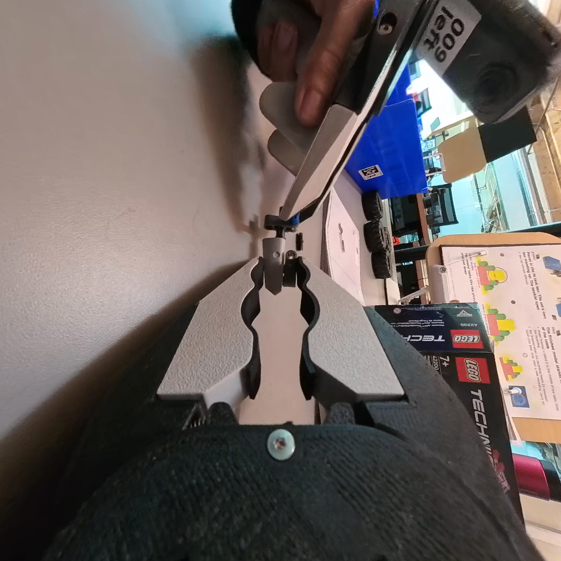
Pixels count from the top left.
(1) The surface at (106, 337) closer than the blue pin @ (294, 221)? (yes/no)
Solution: Yes
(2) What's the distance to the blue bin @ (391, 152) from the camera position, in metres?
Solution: The blue bin @ (391, 152) is at a depth of 0.322 metres.
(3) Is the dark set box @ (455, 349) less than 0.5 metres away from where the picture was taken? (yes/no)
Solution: Yes
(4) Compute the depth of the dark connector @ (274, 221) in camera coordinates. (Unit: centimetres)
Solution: From where the picture was taken, the dark connector @ (274, 221) is about 15.6 centimetres away.
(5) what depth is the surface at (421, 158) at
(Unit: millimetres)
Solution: Looking through the camera, the surface at (421, 158) is about 337 millimetres away.
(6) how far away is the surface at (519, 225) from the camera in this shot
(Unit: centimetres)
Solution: The depth of the surface at (519, 225) is 493.4 centimetres.
